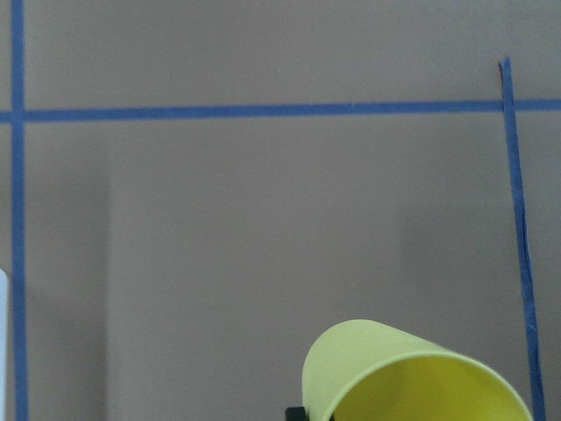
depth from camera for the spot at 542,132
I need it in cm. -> Maybe 34.3cm.
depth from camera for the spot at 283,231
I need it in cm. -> Maybe 32.6cm.
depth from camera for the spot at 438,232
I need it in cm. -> Maybe 33.2cm.
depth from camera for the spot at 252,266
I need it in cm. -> Maybe 32.3cm.
